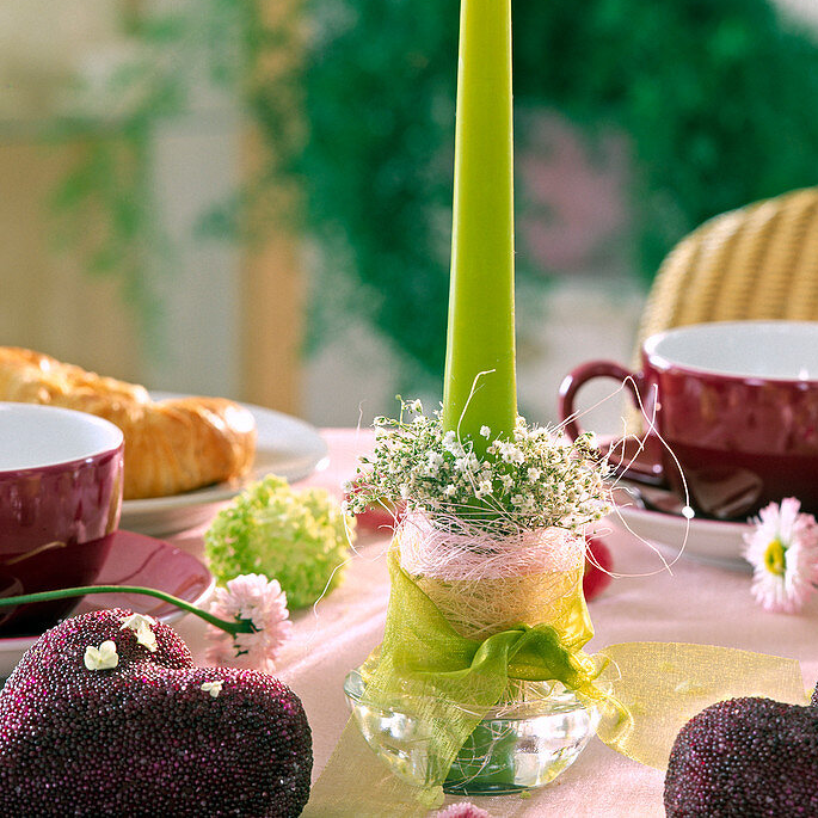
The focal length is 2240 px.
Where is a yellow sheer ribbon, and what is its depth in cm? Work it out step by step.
Position in the image: (510, 657)
Endpoints: (348, 724), (793, 660)
Apparent size = √((793 - 348)² + (724 - 660)²) = 450 px
True size ≈ 13.2 cm
Depth = focal length · true size / apparent size = 2240 · 13.2 / 450 = 65.7 cm
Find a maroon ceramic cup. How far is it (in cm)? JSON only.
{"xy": [770, 413], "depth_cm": 85.7}
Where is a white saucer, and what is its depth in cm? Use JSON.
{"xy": [731, 539], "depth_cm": 85.6}
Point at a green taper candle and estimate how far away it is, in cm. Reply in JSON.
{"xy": [485, 176], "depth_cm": 64.9}
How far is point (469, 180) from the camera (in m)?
0.649
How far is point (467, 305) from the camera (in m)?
0.656
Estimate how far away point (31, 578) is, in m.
0.725
